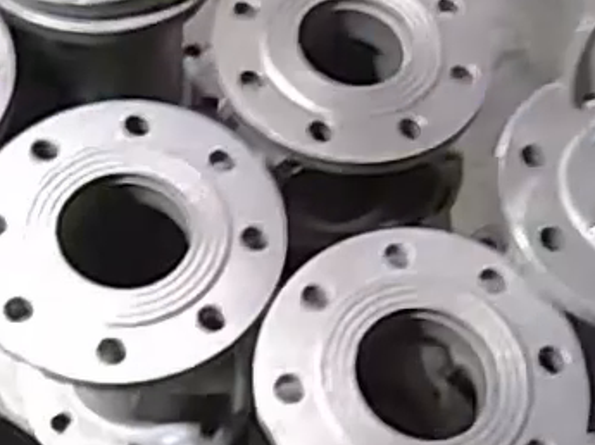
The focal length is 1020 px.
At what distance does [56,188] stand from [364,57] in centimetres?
29.6

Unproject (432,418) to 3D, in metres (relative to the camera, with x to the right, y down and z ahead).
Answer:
(0.102, 0.148, 0.765)

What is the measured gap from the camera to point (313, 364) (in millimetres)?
598

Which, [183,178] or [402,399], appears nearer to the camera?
[183,178]

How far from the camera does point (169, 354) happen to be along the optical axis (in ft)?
1.966

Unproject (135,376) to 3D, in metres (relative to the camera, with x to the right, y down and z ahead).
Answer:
(-0.094, 0.090, 0.591)

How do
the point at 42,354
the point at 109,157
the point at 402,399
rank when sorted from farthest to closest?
the point at 402,399, the point at 109,157, the point at 42,354

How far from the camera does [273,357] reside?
600 millimetres

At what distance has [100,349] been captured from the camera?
0.595m

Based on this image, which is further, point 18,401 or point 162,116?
point 18,401

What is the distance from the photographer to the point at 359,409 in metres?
0.589

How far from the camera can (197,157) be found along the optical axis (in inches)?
26.11

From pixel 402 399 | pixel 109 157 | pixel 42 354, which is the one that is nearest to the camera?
pixel 42 354

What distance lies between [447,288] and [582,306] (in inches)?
3.29

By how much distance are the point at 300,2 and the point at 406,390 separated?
0.958 ft

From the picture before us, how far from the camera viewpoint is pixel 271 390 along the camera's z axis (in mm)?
593

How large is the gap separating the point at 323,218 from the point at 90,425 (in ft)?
0.846

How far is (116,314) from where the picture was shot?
60.7 cm

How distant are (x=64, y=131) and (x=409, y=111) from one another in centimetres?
22.9

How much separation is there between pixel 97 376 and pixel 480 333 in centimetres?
22.8

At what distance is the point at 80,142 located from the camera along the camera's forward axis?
0.661m

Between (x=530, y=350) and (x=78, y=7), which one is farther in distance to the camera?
(x=78, y=7)

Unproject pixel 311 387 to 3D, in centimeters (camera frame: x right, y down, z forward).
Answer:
(0.8, 9.7, 59.3)
